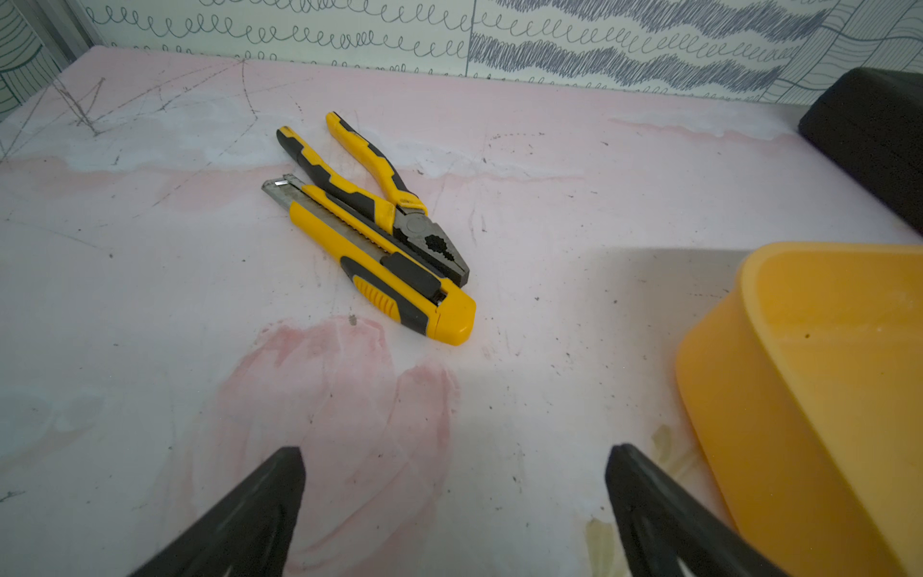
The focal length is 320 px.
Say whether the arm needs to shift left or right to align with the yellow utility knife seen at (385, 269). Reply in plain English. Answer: The answer is left.
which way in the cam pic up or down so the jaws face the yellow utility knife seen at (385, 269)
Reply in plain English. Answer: In the picture, up.
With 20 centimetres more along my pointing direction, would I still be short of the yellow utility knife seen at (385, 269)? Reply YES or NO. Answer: NO
